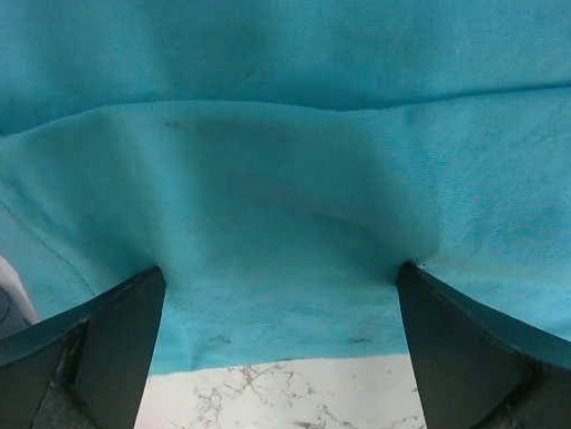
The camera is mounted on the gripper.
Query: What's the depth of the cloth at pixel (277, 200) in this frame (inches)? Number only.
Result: 5.2
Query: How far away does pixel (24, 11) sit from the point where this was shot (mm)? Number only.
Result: 103
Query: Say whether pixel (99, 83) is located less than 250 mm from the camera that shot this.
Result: Yes.
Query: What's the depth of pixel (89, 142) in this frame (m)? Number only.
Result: 0.120
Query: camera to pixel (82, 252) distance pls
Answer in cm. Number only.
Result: 14.3
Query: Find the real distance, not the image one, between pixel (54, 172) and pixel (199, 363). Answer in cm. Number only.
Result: 9.5
